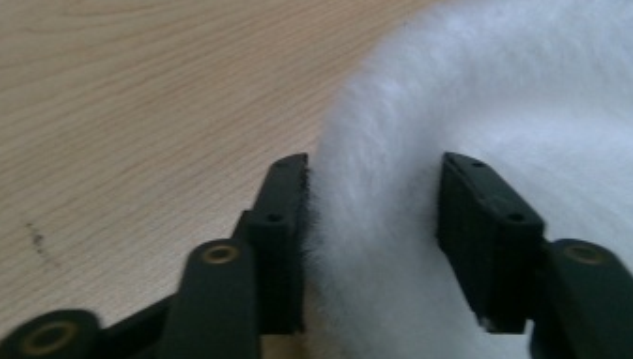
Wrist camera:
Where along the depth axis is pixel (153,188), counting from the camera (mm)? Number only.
123
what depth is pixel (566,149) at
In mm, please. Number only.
111
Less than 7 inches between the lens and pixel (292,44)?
yes
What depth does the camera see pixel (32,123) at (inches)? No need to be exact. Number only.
5
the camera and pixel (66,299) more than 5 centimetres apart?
yes
